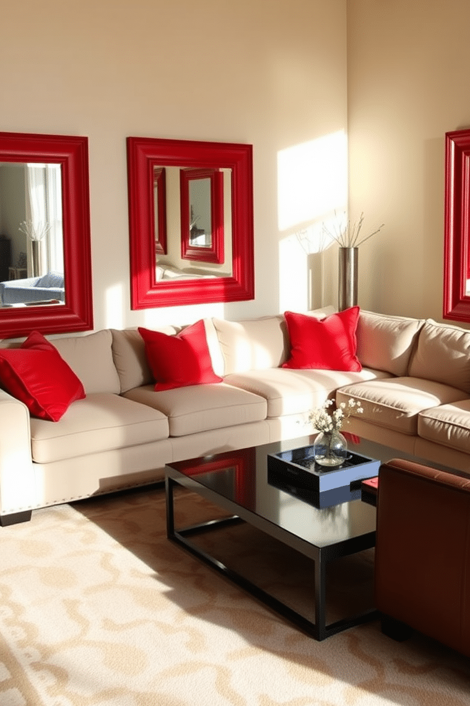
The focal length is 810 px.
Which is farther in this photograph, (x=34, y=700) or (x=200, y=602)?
(x=200, y=602)

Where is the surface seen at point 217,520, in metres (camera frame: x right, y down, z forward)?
(-0.09, 0.86, 4.18)

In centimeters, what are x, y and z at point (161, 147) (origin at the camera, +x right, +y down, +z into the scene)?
(-51, -143, 558)

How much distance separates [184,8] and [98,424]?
3.05 m

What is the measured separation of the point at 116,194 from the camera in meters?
5.48

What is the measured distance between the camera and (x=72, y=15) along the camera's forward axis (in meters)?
5.14

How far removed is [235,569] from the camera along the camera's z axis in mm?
3697

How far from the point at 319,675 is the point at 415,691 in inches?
13.0

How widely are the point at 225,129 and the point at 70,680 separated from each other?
415 cm

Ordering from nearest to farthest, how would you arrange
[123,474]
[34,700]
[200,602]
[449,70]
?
[34,700], [200,602], [123,474], [449,70]

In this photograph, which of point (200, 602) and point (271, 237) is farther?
point (271, 237)

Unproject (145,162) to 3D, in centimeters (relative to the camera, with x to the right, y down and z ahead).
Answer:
(-62, -132, 554)

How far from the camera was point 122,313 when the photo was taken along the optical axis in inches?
221

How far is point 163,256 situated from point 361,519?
9.69 feet

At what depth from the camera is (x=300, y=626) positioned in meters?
3.18

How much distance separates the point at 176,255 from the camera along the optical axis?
581cm

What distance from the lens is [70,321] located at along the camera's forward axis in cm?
539

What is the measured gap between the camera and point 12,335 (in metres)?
5.18

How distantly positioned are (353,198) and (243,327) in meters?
1.63

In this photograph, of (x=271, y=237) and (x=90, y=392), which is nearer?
(x=90, y=392)

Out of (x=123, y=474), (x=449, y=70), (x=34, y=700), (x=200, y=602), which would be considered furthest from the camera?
(x=449, y=70)

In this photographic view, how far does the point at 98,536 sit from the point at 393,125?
3.82 meters

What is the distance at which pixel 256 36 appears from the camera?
5941 mm
